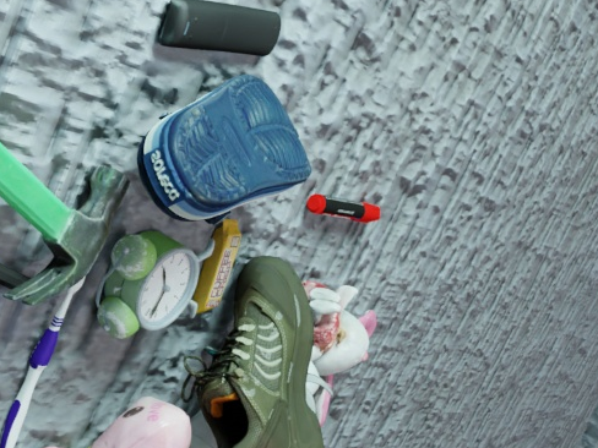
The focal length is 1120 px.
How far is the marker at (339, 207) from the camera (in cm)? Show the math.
Edge pixels: (305, 203), (380, 216)
Real span across the line of sight ≈ 8.3 cm
Span in pixels = √((380 − 305)² + (216 − 203)²) = 76 px
Distance = focal length × real span ÷ span in pixels = 1120 × 8.3 ÷ 76 = 122.3 cm
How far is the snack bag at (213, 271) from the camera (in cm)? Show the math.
Edge pixels: (233, 218), (201, 313)
Real span across the line of sight ≈ 9.7 cm
Span in pixels = √((233 − 201)² + (313 − 218)²) = 100 px
Distance = focal length × real span ÷ span in pixels = 1120 × 9.7 ÷ 100 = 108.6 cm
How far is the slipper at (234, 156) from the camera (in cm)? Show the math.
Edge pixels: (146, 189), (290, 118)
Real span across the line of sight ≈ 13.3 cm
Span in pixels = √((290 − 146)² + (189 − 118)²) = 161 px
Distance = focal length × real span ÷ span in pixels = 1120 × 13.3 ÷ 161 = 92.5 cm
